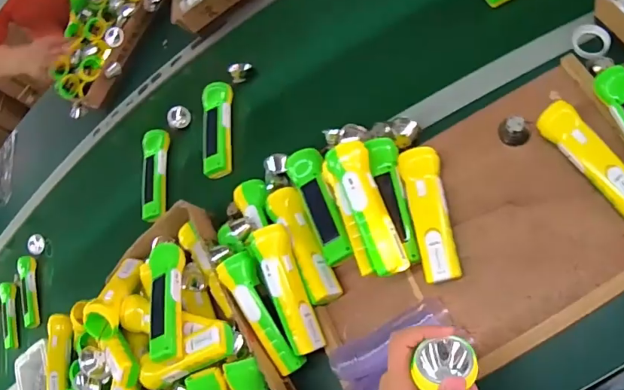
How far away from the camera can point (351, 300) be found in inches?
22.96

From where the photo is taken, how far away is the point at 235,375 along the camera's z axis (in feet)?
1.75

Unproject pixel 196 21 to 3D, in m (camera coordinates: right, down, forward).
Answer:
(-0.247, -0.345, 0.878)

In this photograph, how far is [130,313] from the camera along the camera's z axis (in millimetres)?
592

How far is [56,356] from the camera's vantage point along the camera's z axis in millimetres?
675

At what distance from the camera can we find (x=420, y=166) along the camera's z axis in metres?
0.55

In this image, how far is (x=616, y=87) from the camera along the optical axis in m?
0.46

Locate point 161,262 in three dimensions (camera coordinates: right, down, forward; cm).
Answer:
(-20.6, 8.5, 60.1)

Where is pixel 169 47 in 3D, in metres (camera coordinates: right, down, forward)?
(-0.344, -0.337, 1.011)

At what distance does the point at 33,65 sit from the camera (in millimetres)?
907

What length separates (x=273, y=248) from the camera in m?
0.58

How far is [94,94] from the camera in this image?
992mm
